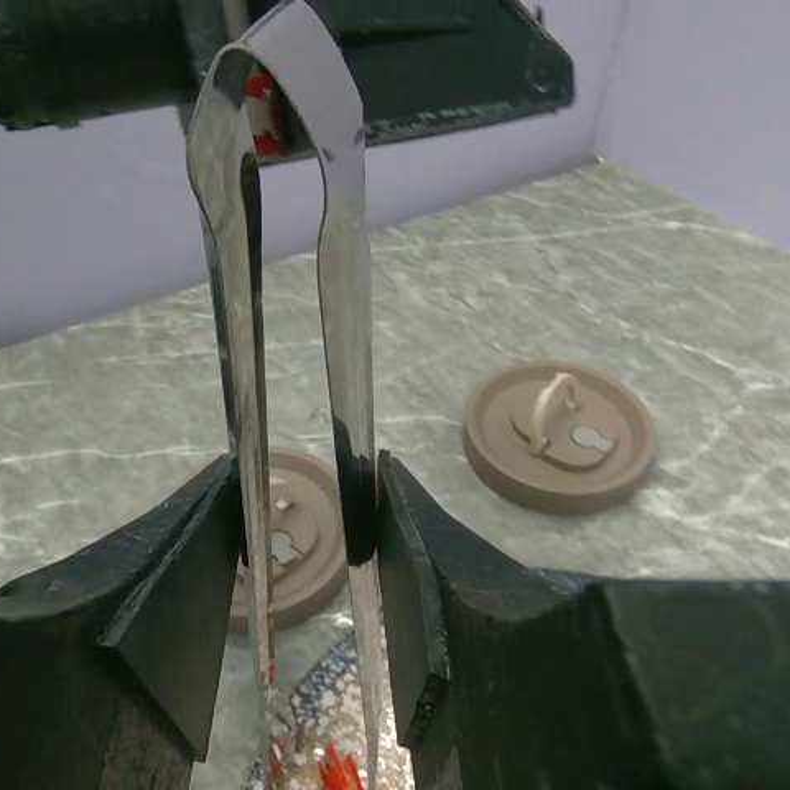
Figure out whether the beige round lid at (560, 440) lies left or right of the hand.
Answer:
right
Give the along-axis distance from the fingertip plane to the beige round lid at (560, 440). I need it in millimeters.
Answer:
151 millimeters
How much left-right adjustment before the fingers are lined up with the speckled plate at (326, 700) (millimeters)?
Answer:
right: 4 millimeters
